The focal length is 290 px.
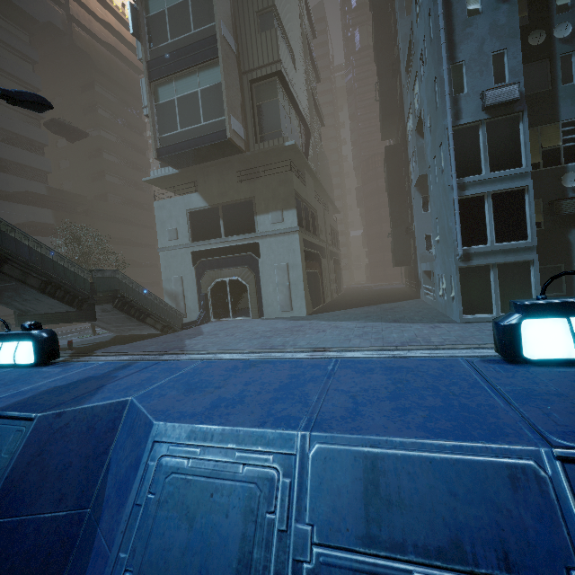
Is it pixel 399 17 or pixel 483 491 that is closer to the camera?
pixel 483 491

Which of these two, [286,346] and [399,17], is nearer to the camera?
[286,346]

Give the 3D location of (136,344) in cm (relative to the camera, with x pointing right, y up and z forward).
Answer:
(-819, -309, 1555)

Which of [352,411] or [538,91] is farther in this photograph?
[538,91]

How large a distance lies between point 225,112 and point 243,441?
20.9 m

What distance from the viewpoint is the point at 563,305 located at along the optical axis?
6.09 ft

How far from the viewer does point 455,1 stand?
12.1 m

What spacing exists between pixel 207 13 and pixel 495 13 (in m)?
16.7

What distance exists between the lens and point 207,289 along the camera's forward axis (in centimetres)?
2269

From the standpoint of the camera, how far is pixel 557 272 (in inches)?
509

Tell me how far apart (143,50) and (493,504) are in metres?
27.5

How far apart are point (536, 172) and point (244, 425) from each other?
673 inches

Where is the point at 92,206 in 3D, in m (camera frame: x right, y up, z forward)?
(-24.24, 10.08, 35.66)

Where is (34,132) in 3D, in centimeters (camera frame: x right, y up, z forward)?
(-2684, 1645, 3052)

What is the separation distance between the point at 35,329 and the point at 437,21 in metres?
17.7

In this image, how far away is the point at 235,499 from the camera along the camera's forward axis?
4.25 feet

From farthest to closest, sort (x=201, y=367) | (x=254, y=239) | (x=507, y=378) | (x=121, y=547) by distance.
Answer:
(x=254, y=239), (x=201, y=367), (x=507, y=378), (x=121, y=547)

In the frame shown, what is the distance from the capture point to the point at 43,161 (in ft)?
102

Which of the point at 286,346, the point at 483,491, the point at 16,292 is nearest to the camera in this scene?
the point at 483,491

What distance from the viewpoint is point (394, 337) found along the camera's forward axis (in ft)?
37.2

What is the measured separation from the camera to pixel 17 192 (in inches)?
1121

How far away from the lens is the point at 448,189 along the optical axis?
12.6 metres

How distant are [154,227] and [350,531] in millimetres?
56408
